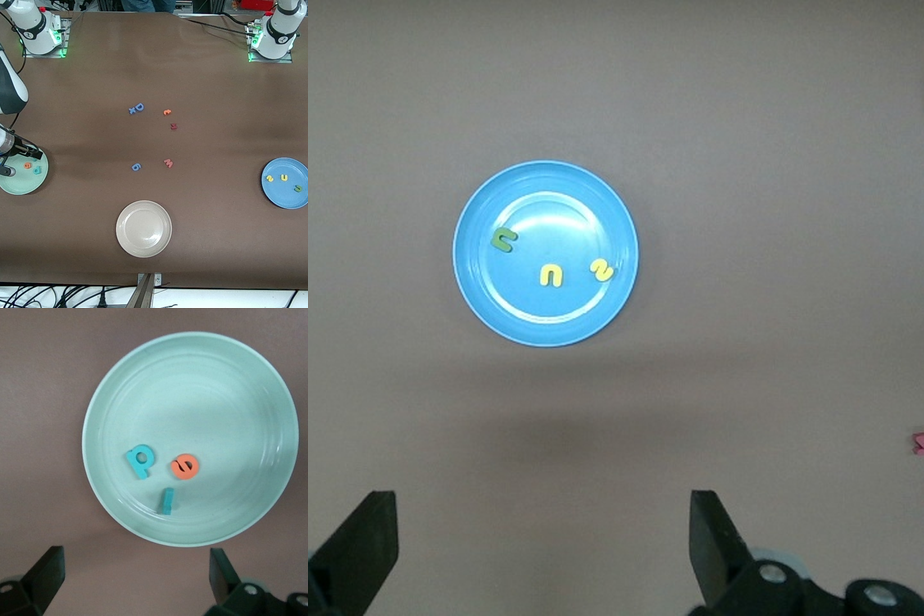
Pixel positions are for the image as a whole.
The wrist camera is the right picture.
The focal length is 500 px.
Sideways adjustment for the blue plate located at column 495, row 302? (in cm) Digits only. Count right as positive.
-7.9
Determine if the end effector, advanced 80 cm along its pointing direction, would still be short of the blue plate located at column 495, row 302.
Nope
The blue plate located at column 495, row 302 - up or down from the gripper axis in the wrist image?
up
